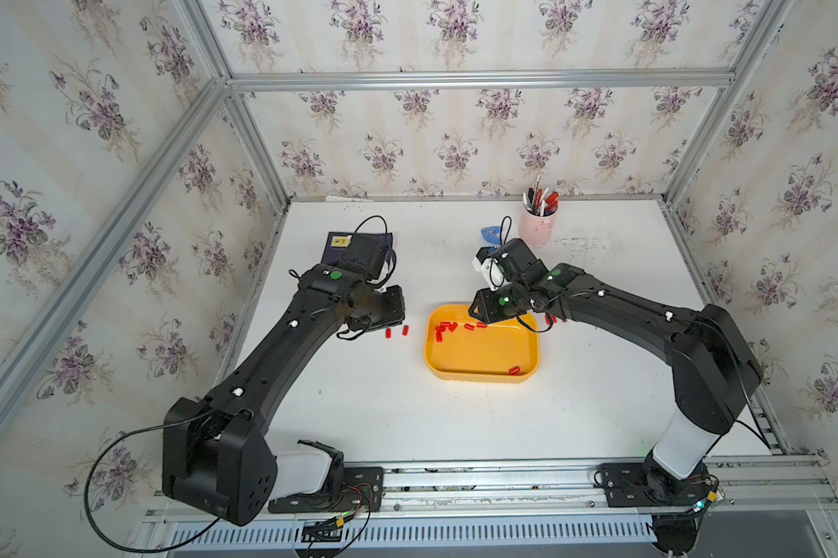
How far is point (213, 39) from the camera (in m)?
0.877
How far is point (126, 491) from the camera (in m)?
0.688
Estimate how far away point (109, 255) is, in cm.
61.6
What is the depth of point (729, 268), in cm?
104.2
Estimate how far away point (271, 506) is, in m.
0.725
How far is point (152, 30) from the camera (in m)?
0.752
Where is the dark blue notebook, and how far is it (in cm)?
(336, 242), 109.6 cm
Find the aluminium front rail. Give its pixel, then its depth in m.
(793, 505), 0.733 m
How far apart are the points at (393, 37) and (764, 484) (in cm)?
117.2
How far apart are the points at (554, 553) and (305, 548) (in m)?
0.427
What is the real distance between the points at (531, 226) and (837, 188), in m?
0.603
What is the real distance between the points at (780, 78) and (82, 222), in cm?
133.1
